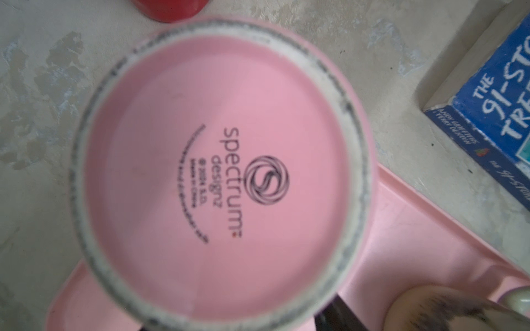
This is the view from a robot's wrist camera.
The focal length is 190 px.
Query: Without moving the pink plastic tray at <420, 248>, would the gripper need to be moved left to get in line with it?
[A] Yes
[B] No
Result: [B]
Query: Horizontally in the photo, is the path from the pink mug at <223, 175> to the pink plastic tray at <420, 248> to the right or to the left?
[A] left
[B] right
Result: [B]
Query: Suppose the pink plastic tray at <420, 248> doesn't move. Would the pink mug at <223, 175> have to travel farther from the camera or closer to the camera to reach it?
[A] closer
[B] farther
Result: [B]
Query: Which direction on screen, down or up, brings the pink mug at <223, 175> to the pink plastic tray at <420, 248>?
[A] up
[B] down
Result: [B]
